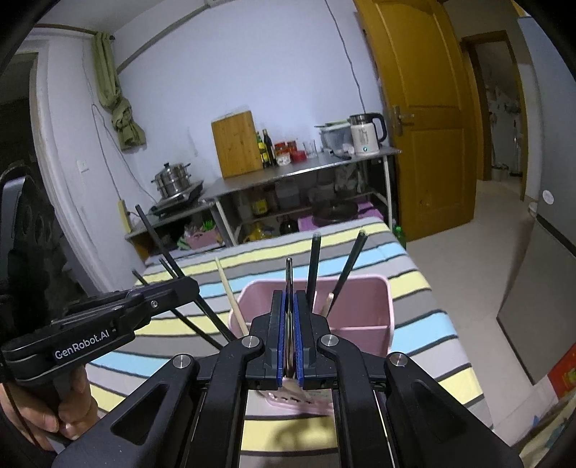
What's the depth of the point at 147,110 in this frame, in m? 1.26
Estimate depth: the point at 124,241. [m] 1.21
Measure how much further back the point at 355,217 is relative to the point at 335,343. [m] 1.22
the depth at the point at 395,199, in m? 1.39
